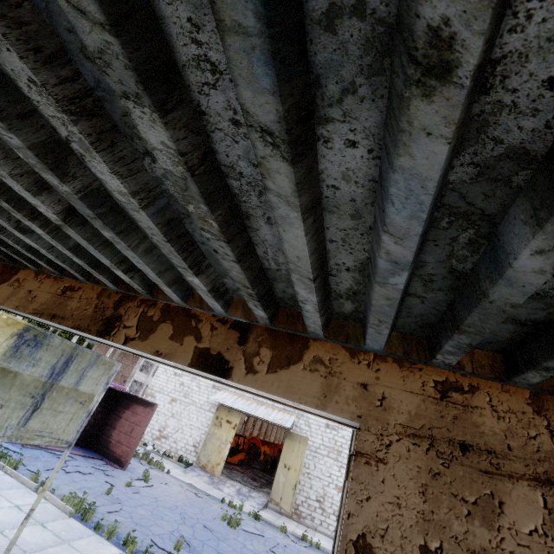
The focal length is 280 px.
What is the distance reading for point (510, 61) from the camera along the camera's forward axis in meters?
0.77

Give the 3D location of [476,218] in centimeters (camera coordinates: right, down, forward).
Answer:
(88, -26, 122)

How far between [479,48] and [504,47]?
0.20 m

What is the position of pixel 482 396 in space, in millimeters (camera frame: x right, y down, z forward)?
(1609, 932, 2168)

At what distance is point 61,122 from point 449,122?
63.8 inches

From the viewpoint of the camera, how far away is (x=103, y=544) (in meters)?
7.14

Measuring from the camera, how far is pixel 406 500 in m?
1.93

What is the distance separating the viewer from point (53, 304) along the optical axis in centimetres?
369

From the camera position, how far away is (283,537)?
1272cm

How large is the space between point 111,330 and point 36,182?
1807mm

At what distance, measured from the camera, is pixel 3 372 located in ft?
14.8

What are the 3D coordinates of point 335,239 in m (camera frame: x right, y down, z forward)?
(0.34, -0.22, 1.63)

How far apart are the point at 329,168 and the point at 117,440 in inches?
699

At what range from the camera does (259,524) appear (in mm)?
13219

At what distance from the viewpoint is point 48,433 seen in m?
5.22

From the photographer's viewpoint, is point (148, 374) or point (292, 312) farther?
point (148, 374)

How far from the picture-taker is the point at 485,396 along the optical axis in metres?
2.16

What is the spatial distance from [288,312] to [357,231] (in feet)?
4.53

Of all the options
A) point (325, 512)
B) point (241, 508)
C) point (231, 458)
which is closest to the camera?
point (241, 508)

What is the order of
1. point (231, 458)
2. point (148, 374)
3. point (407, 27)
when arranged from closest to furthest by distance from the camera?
1. point (407, 27)
2. point (231, 458)
3. point (148, 374)

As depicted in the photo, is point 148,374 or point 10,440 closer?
point 10,440

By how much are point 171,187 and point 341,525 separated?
2.72 metres
